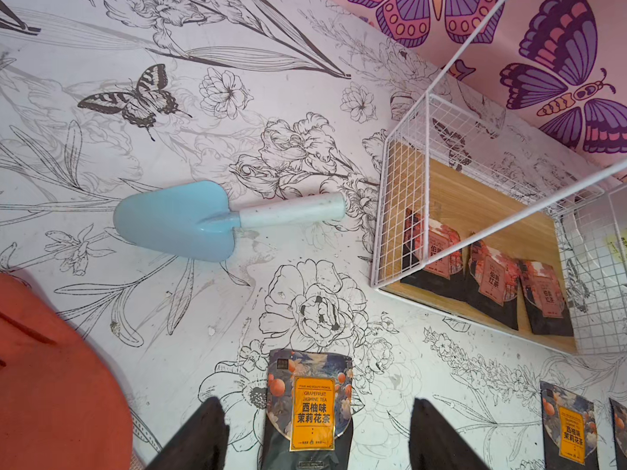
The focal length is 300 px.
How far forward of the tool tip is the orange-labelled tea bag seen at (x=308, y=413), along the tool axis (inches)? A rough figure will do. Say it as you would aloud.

Four inches.

